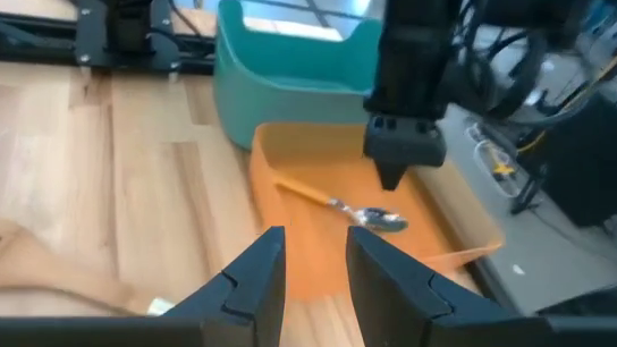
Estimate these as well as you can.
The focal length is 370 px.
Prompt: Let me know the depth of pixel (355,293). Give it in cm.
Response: Looks like 10 cm.

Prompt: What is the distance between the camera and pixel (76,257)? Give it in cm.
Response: 31 cm or so.

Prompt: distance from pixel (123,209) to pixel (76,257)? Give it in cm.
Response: About 6 cm apart.

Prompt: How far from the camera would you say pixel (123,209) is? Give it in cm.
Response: It's about 35 cm away.

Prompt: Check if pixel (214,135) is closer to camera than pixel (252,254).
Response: No

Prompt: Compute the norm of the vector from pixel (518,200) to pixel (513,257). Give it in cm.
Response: Close to 39 cm.

